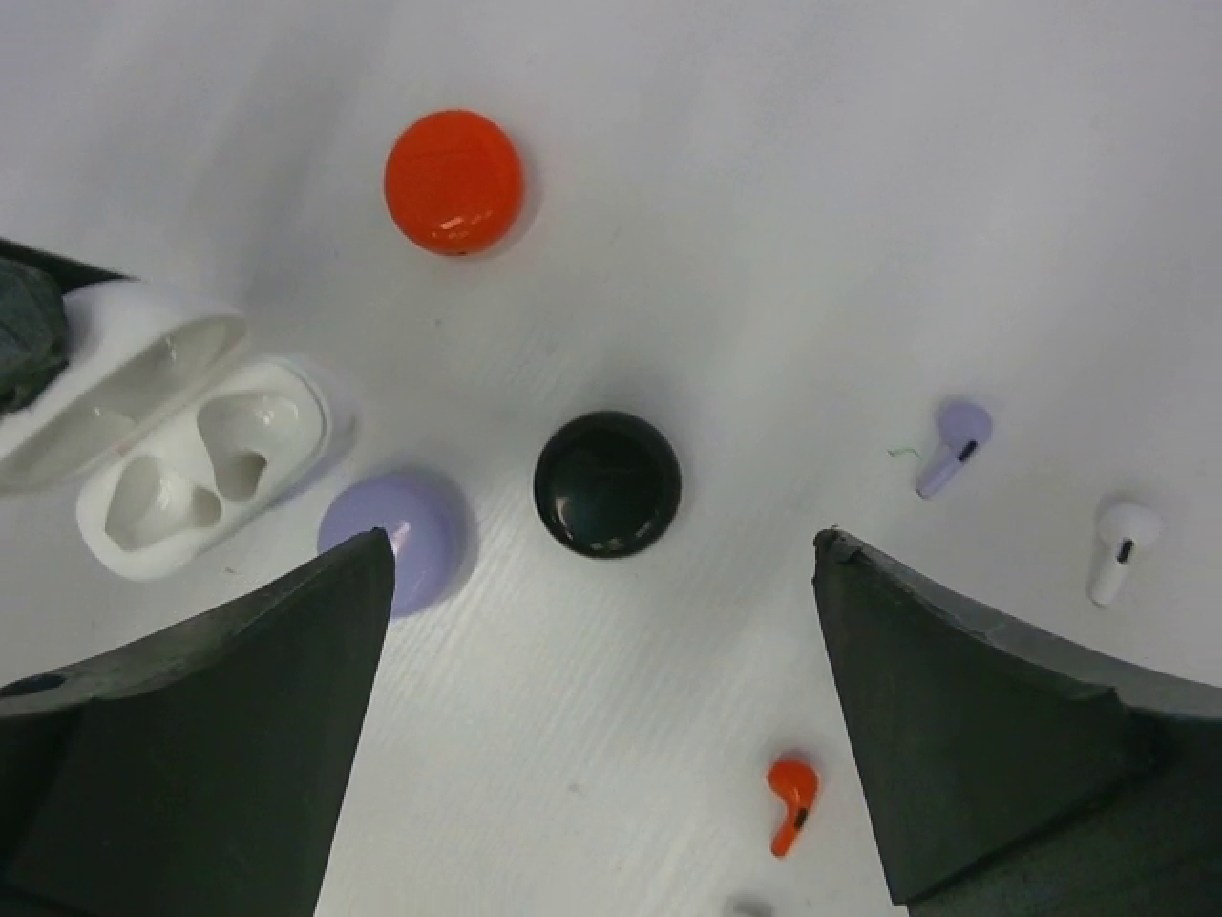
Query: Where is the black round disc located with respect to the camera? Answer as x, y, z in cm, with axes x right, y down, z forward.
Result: (-0.1, 0.7, 23.8)
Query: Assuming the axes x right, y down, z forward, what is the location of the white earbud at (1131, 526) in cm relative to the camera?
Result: (16.4, 2.0, 23.2)
